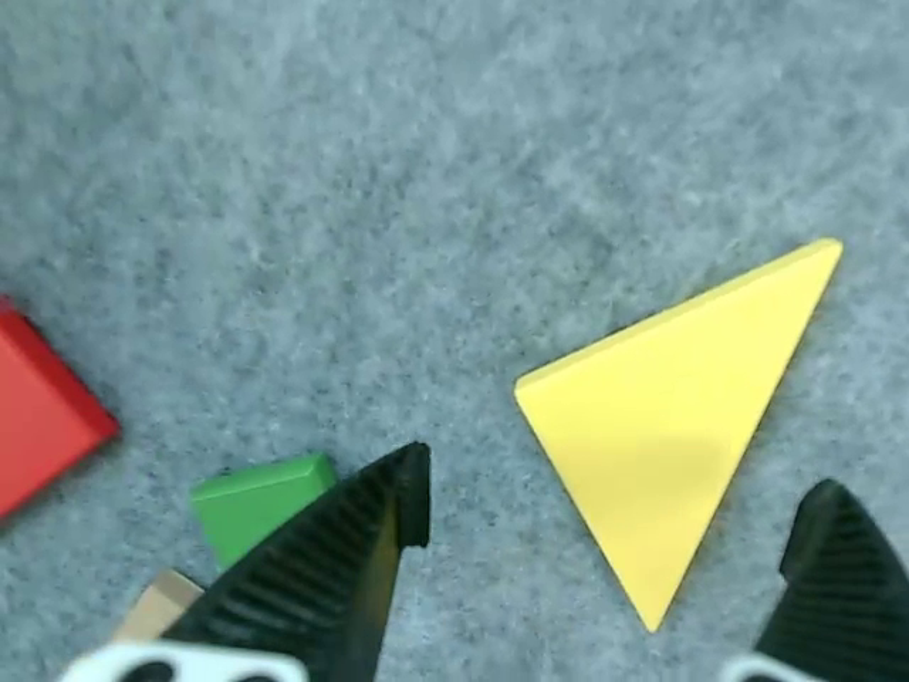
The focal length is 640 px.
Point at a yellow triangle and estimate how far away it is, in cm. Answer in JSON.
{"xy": [645, 418], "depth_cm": 13.7}
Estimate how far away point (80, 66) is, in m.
0.141
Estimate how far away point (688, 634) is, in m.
0.159
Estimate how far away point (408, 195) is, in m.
0.138
